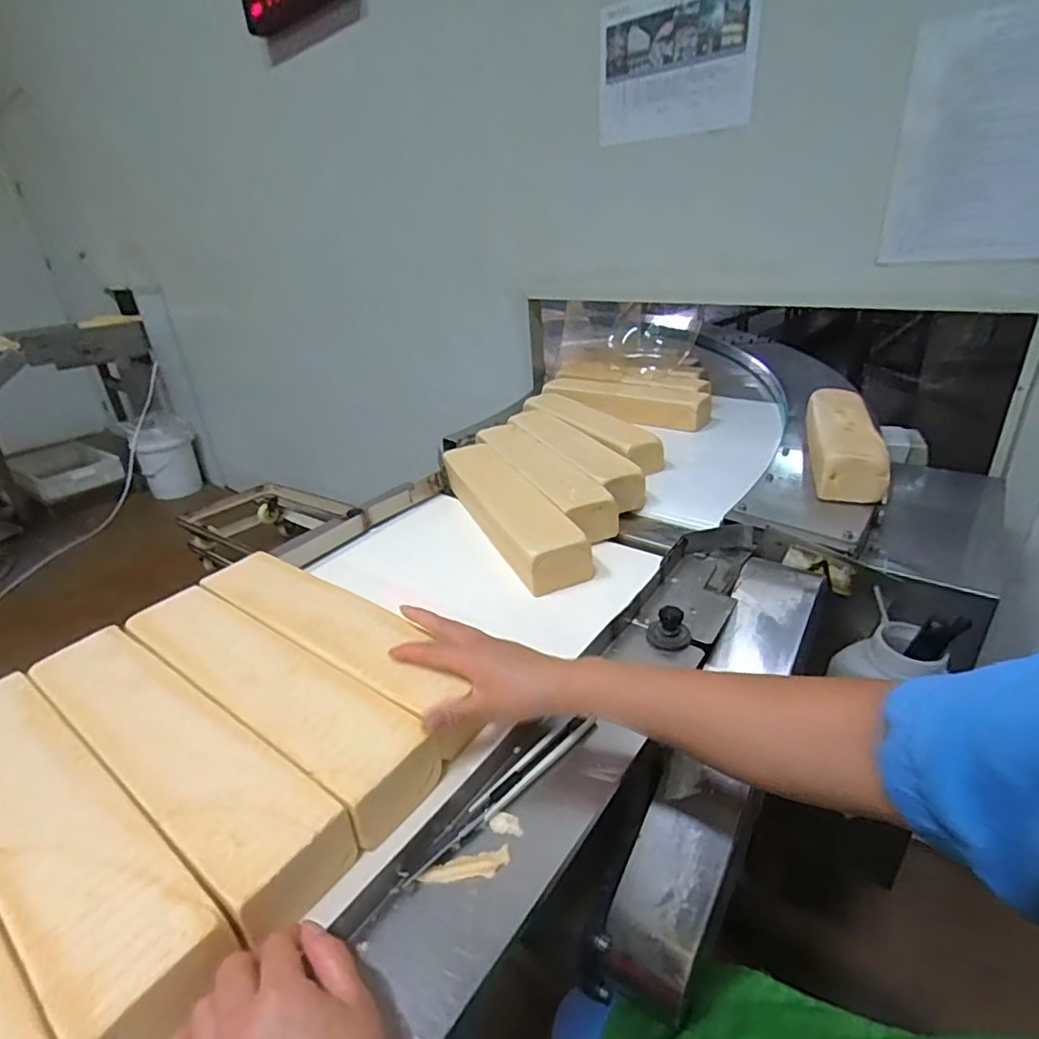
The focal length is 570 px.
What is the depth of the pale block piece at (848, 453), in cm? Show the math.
Endpoints: (848, 390), (848, 504)
Real size ≈ 16.8 cm
Apparent size = 504 − 390 = 114 px
Distance from the camera = focal length × real size ÷ apparent size = 570 × 16.8 ÷ 114 = 84.0 cm
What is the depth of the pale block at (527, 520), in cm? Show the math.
Endpoints: (463, 447), (574, 586)
Real size ≈ 24.2 cm
Apparent size = √((574 − 463)² + (586 − 447)²) = 178 px
Distance from the camera = focal length × real size ÷ apparent size = 570 × 24.2 ÷ 178 = 77.5 cm
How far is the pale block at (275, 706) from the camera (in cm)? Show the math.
Endpoints: (181, 591), (415, 808)
Real size ≈ 27.8 cm
Apparent size = √((415 − 181)² + (808 − 591)²) = 319 px
Distance from the camera = focal length × real size ÷ apparent size = 570 × 27.8 ÷ 319 = 49.7 cm
